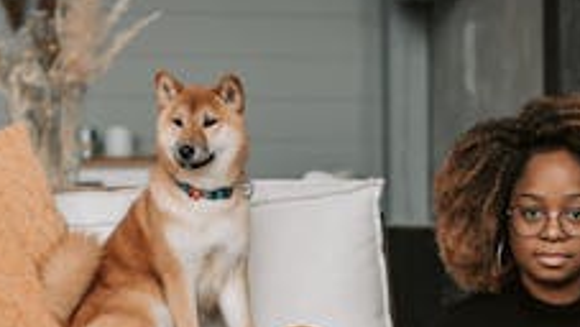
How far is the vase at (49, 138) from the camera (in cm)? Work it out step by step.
Endpoints: (60, 85), (57, 190)
Real size: about 27.2 cm
Size in the image = sqrt((60 - 57)^2 + (190 - 85)^2) = 105 px
Focal length: about 1530 px
Distance = focal length * real size / size in the image = 1530 * 27.2 / 105 = 396.3 cm
